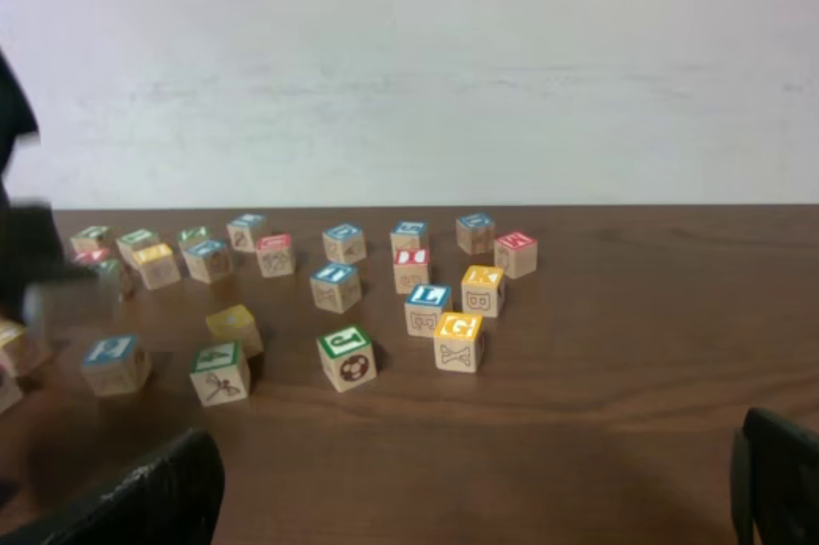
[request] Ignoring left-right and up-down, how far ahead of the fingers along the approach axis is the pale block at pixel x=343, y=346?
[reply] 22.3 centimeters
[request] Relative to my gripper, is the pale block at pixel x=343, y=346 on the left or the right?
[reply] left
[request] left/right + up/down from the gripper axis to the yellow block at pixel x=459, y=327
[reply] 0.7 centimeters left and 10.7 centimeters down
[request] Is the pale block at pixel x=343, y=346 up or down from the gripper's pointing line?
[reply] down
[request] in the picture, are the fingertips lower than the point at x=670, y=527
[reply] no
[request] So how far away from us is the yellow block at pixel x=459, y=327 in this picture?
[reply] 35.7 centimeters
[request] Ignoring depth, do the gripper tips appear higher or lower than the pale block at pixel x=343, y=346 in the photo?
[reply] lower
